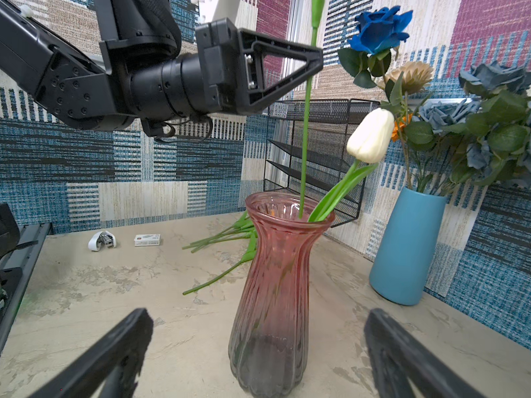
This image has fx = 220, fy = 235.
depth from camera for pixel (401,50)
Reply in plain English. Looking through the camera, pixel (401,50) is about 56.3 centimetres away.
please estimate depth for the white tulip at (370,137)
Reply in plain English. From the lens, the white tulip at (370,137) is about 19.6 centimetres away.
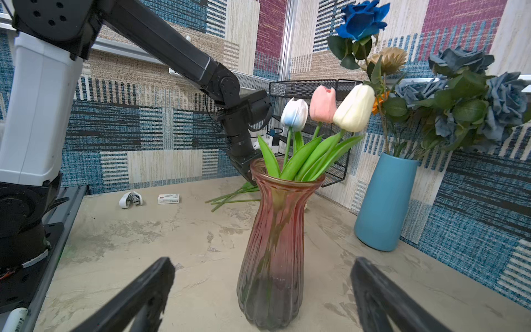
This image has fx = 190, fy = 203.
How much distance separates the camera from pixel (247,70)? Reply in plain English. The camera's distance to pixel (247,70) comes out to 79.6 centimetres.
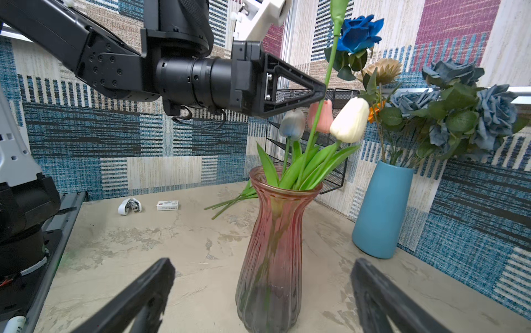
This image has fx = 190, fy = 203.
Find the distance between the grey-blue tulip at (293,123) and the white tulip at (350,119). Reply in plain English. The distance separating the grey-blue tulip at (293,123) and the white tulip at (350,119) is roughly 8.4 centimetres.
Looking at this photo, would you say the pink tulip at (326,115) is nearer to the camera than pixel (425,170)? Yes.
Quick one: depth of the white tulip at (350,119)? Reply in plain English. The z-distance from the camera to the white tulip at (350,119) is 19.9 centimetres.
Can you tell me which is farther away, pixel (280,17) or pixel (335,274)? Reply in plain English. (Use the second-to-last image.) Between pixel (335,274) and pixel (280,17), the one that lies farther from the camera is pixel (280,17).
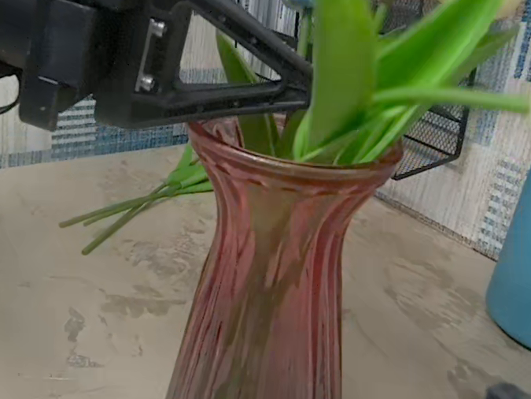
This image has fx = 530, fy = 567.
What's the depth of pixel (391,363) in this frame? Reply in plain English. The depth at pixel (391,363) is 46.5 centimetres.
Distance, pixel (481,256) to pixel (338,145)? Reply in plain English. Measured in 3D, the distance from pixel (481,256) to pixel (338,145) is 50.1 centimetres.
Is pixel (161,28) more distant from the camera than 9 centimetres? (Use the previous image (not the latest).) Yes.
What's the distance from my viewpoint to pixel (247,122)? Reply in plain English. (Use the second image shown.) The depth at pixel (247,122) is 43.6 centimetres.
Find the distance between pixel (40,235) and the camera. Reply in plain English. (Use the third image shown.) Pixel (40,235) has a depth from the camera of 31.9 centimetres.
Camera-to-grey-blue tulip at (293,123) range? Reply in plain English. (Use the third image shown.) The camera's distance to the grey-blue tulip at (293,123) comes out to 26.5 centimetres.
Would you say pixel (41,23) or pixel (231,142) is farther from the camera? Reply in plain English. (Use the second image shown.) Comparing how far pixel (41,23) and pixel (231,142) are from the camera, the farther is pixel (231,142).
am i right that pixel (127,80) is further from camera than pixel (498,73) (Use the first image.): No.
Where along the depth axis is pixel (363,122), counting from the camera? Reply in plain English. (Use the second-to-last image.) The z-distance from the camera to pixel (363,122) is 20.1 centimetres.
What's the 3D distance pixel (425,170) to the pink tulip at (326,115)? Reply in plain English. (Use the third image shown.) In the real scene, pixel (425,170) and the pink tulip at (326,115) are separated by 43.7 centimetres, point to point.
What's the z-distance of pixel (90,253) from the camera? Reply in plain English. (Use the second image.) The range from the camera to pixel (90,253) is 35.9 centimetres.
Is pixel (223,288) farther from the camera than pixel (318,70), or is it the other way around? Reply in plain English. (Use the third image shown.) From the camera's viewpoint, the farther of pixel (223,288) and pixel (318,70) is pixel (318,70).
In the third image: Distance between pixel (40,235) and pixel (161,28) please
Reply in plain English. The actual distance between pixel (40,235) and pixel (161,28) is close to 38.5 centimetres.
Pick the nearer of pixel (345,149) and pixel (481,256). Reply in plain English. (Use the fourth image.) Comparing pixel (345,149) and pixel (481,256), the smaller distance from the camera belongs to pixel (345,149).
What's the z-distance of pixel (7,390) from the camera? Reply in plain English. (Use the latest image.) The camera sees pixel (7,390) at a depth of 37.6 centimetres.
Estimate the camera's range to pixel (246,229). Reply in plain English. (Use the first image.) The image puts pixel (246,229) at a depth of 69.1 centimetres.
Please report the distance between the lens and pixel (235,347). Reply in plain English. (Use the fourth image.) Pixel (235,347) appears at a camera distance of 25.5 centimetres.
